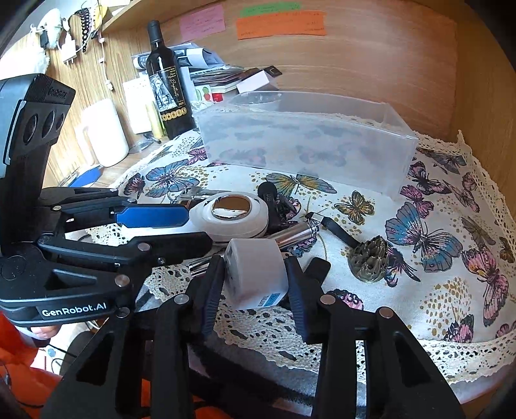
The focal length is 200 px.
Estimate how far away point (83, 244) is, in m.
0.07
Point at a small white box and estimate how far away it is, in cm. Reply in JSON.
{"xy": [258, 82], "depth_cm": 34.8}
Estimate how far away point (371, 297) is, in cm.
11.0
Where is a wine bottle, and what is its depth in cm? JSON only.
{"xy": [162, 64], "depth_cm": 27.9}
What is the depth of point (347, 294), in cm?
11.6
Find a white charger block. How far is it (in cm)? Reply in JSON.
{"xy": [257, 282], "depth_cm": 9.7}
